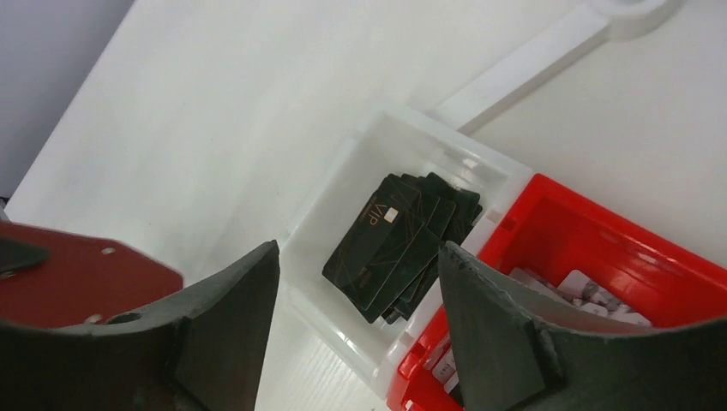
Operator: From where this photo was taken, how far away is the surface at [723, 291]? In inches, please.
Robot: around 6.7 in
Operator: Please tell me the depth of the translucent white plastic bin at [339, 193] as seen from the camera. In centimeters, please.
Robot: around 28.1 cm
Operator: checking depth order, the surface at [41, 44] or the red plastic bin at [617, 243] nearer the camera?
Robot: the red plastic bin at [617, 243]
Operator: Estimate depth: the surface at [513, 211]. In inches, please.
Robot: around 8.4 in
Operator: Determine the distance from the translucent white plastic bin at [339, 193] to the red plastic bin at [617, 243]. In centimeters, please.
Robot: around 18.0 cm
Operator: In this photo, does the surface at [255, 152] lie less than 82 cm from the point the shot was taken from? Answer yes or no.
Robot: yes
